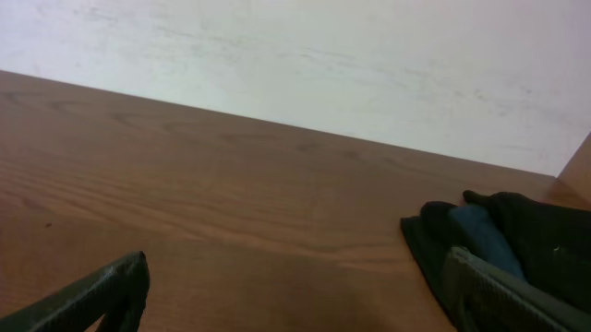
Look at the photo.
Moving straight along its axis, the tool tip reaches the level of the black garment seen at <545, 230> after 23.5cm.
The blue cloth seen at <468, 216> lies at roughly 39.9cm from the camera.
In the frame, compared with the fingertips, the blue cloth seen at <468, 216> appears higher.
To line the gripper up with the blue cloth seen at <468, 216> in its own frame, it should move 23.4cm to the right and 15.7cm down.
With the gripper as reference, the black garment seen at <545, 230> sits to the right.
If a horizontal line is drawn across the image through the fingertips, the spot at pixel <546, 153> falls above it.
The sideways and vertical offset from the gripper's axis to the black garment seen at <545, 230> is 31.5cm to the right and 15.8cm down.
